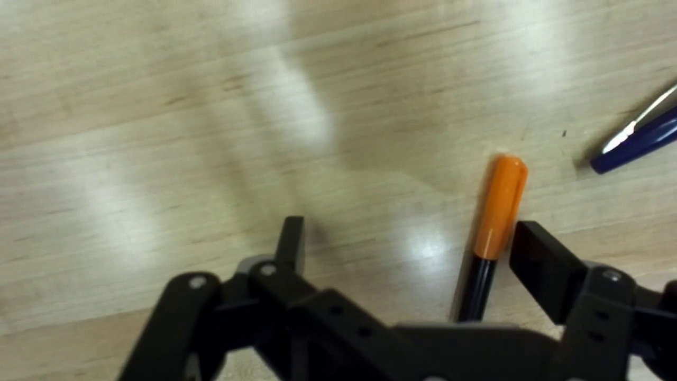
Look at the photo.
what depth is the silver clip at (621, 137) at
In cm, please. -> Close to 14.0 cm.
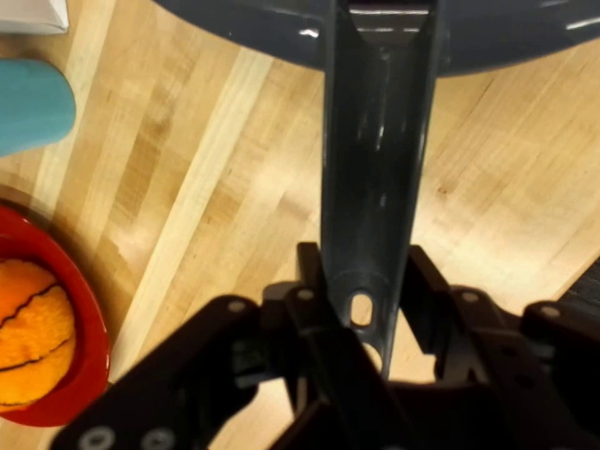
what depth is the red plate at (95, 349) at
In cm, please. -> Close to 43.8 cm.
